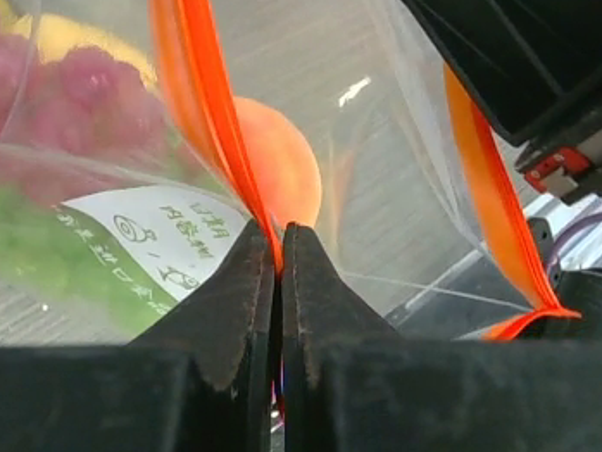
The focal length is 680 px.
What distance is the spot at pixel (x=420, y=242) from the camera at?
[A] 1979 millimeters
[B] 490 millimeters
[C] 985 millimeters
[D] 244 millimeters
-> [B] 490 millimeters
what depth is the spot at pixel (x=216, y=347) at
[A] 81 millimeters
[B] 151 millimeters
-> [A] 81 millimeters
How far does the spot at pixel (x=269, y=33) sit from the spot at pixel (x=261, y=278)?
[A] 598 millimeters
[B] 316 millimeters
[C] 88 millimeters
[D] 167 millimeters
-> [B] 316 millimeters
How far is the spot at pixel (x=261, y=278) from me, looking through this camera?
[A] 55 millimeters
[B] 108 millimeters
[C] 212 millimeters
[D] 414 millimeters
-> [B] 108 millimeters
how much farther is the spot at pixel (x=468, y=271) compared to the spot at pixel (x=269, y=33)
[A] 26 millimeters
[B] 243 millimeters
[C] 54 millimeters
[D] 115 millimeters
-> [D] 115 millimeters
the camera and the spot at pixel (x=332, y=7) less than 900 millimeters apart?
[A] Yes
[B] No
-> [A] Yes
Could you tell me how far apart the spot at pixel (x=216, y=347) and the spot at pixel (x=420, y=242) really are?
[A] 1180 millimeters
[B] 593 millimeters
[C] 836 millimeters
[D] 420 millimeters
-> [D] 420 millimeters
